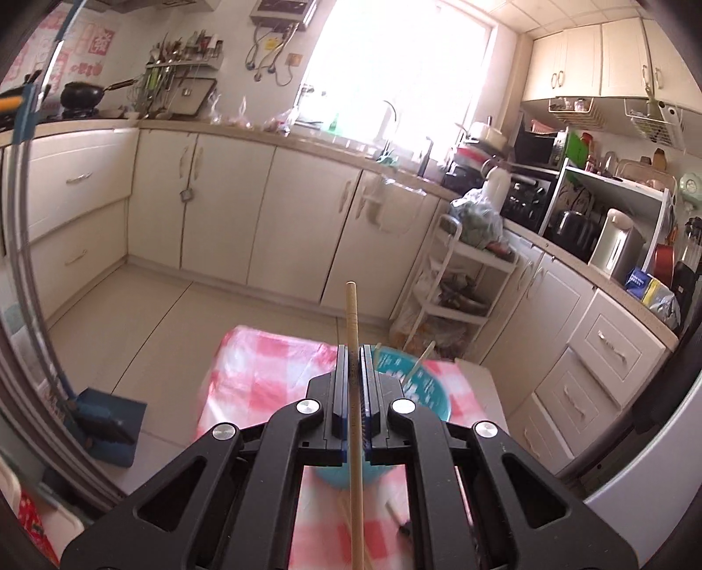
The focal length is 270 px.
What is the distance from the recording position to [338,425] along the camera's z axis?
75 mm

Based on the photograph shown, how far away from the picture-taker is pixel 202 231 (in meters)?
1.100

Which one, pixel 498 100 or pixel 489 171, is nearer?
pixel 489 171

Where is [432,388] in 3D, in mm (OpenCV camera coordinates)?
(97, 120, 286)

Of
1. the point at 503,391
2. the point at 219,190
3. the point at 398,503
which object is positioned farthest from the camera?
the point at 219,190

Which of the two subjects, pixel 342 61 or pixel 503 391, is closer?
pixel 503 391

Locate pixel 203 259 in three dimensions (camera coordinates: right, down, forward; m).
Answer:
(-0.700, -0.124, 1.169)

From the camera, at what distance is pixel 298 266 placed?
122.3 centimetres

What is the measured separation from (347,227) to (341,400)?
1.105 meters

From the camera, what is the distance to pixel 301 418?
0.073 metres

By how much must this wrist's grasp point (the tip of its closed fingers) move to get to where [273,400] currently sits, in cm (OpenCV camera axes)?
(-11.3, 13.7, 23.6)

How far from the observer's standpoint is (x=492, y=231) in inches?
36.73

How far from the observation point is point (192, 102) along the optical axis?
1103 millimetres

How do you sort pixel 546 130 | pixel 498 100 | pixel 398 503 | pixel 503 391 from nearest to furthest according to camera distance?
pixel 398 503 → pixel 503 391 → pixel 546 130 → pixel 498 100

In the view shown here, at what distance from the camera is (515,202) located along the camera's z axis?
1296 mm

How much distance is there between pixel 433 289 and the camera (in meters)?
1.052

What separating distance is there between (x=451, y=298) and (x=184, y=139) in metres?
1.350

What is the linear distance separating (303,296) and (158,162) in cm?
97.0

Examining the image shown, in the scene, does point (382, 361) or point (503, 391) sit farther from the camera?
point (503, 391)

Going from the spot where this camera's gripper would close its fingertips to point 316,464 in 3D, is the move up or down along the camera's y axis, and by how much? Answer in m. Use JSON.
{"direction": "down", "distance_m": 0.019}

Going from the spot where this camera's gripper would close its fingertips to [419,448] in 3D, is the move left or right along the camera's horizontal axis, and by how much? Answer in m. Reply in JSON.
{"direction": "right", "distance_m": 0.019}

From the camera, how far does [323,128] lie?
1447mm

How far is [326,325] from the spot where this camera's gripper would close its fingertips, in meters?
1.204

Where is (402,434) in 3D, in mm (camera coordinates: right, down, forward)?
(16, 45, 72)

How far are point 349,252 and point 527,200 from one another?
1020mm

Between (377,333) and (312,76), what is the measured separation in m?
1.563

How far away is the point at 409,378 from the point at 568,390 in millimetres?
775
